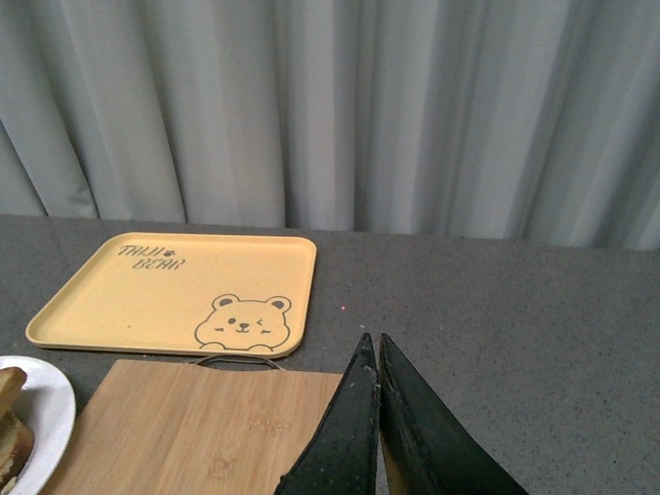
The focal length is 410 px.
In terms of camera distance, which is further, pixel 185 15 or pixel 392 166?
pixel 392 166

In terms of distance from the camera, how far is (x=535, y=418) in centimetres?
36.5

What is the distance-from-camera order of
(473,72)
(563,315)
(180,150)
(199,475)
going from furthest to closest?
1. (180,150)
2. (473,72)
3. (563,315)
4. (199,475)

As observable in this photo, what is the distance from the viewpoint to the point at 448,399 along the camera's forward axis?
1.250 ft

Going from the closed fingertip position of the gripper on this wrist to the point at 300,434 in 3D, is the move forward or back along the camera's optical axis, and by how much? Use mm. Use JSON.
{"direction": "forward", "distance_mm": 235}

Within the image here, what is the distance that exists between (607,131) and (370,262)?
0.354 metres

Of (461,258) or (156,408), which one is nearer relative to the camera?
(156,408)

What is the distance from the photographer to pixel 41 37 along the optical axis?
1.750ft

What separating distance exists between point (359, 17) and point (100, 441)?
0.527 metres

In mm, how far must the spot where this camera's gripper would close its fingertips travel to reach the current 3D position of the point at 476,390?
336

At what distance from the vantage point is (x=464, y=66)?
0.537 metres

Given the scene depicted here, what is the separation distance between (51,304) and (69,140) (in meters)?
0.272

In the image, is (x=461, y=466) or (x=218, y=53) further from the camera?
(x=218, y=53)

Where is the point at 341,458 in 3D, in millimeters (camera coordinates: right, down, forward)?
(2, 31, 62)

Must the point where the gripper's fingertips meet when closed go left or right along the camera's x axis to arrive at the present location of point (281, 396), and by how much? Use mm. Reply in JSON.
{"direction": "left", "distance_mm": 52}

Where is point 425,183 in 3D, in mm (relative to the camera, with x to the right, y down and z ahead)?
(139, -102, 602)

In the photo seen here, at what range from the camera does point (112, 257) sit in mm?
574

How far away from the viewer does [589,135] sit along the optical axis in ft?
1.804

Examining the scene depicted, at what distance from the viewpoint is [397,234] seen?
0.639 m

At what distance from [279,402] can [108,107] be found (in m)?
0.447

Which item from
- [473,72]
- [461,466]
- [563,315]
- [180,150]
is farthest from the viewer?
[180,150]

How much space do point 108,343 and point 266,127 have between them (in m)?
0.336

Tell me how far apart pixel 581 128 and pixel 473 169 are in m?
0.147

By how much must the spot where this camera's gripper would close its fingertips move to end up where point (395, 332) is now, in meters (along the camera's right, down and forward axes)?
(0.064, 0.066, 0.354)

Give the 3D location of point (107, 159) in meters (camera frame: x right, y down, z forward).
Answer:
(-0.332, -0.139, 0.607)

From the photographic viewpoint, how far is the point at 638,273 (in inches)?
21.57

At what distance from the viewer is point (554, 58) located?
1.603 feet
